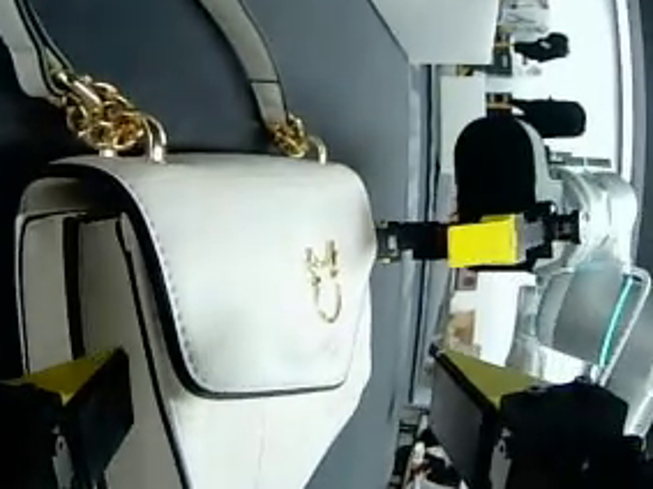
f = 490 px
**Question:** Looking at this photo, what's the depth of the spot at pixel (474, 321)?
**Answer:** about 485.9 cm

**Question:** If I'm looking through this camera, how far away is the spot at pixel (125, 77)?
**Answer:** about 15.4 cm

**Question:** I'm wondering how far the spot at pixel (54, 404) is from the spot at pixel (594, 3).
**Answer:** about 584.9 cm

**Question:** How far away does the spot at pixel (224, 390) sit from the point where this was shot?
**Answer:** about 12.4 cm

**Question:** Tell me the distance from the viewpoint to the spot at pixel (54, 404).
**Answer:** about 6.9 cm

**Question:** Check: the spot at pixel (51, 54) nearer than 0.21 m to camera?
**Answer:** yes

